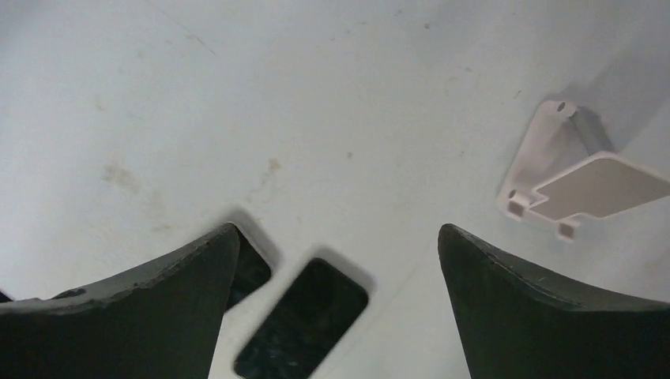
1. In the actual world, point (x=231, y=23) is how far from point (x=148, y=242)? Measure in millimetres.
219 mm
2. Note to self: check how much farther point (x=148, y=242) is from the camera than point (x=133, y=274). Measure in millimetres.
233 mm
3. Depth reading at point (x=379, y=196)? Measure in millimetres.
322 mm
4. Please report the distance between the lens and point (x=461, y=76). Measure in millimetres.
311 mm
5. Okay, point (x=231, y=23) versus point (x=171, y=345): which one's closer to the camera?
point (x=171, y=345)
6. I want to know how far point (x=90, y=38) is from the camera. Measure in millimetres.
302 mm
